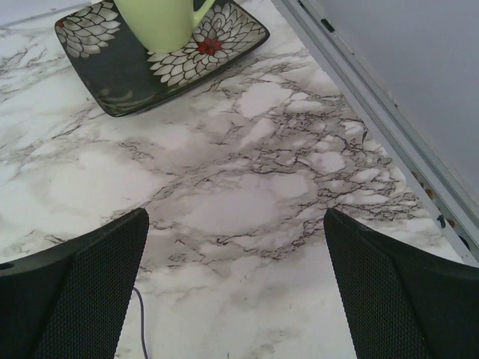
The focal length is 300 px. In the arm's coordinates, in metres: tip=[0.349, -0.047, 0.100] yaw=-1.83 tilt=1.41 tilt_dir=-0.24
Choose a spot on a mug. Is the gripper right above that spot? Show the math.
Mug: at (162, 24)
Where the gripper would land: (245, 262)
Gap right in the image ≈ -0.078 m
Gap up in the image ≈ 0.225 m
Image right, in the arm's axes = (cos(yaw), sin(yaw)) = (cos(-1.83), sin(-1.83)) = (-0.256, -0.967)
Image up, in the arm's axes = (-sin(yaw), cos(yaw)) = (0.967, -0.256)
Move = gap right * image right + gap up * image up = -0.078 * (-0.256, -0.967) + 0.225 * (0.967, -0.256) = (0.238, 0.018) m
Goal = tip + move = (0.349, -0.047) + (0.238, 0.018) = (0.587, -0.029) m
Distance to move = sqrt(0.238^2 + 0.018^2) = 0.239 m
Lined up (within 0.02 m)? 0.239 >= 0.02, so no
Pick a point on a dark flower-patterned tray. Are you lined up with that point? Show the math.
Dark flower-patterned tray: at (129, 78)
Where the gripper would land: (245, 262)
Gap right in the image ≈ -0.123 m
Gap up in the image ≈ 0.196 m
Image right, in the arm's axes = (cos(yaw), sin(yaw)) = (cos(-1.83), sin(-1.83)) = (-0.256, -0.967)
Image up, in the arm's axes = (-sin(yaw), cos(yaw)) = (0.967, -0.256)
Move = gap right * image right + gap up * image up = -0.123 * (-0.256, -0.967) + 0.196 * (0.967, -0.256) = (0.221, 0.069) m
Goal = tip + move = (0.349, -0.047) + (0.221, 0.069) = (0.570, 0.022) m
Distance to move = sqrt(0.221^2 + 0.069^2) = 0.232 m
Lined up (within 0.02 m)? 0.232 >= 0.02, so no
